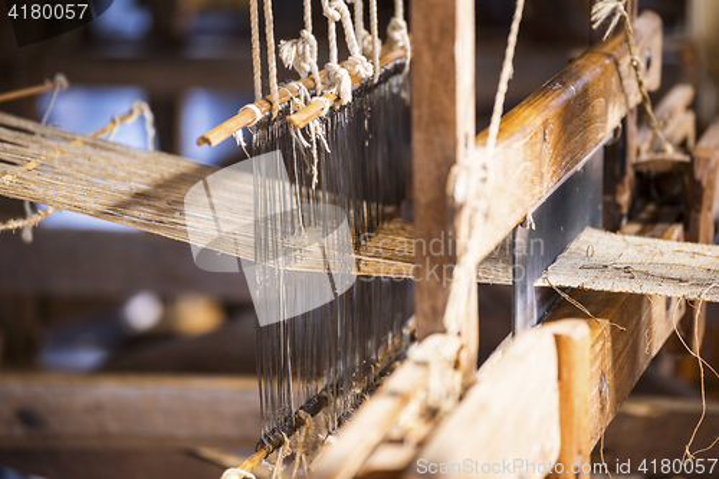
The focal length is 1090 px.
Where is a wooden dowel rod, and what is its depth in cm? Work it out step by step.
Position in the image: (284, 98)
Edges: (197, 141), (404, 53)
Size in pixels = √((404 − 197)² + (141 − 53)²) = 225 px
Actual size ≈ 35.1 cm
Distance = focal length × actual size ÷ size in pixels = 1090 × 35.1 ÷ 225 = 170.0 cm
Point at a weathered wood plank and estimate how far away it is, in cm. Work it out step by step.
Position in the image: (562, 127)
Edges: (482, 248), (657, 17)
Size in pixels = √((657 − 482)² + (248 − 17)²) = 290 px
Actual size ≈ 46.1 cm
Distance = focal length × actual size ÷ size in pixels = 1090 × 46.1 ÷ 290 = 173.3 cm
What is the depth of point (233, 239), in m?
1.93
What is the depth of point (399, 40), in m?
2.25
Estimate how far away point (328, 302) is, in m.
1.94
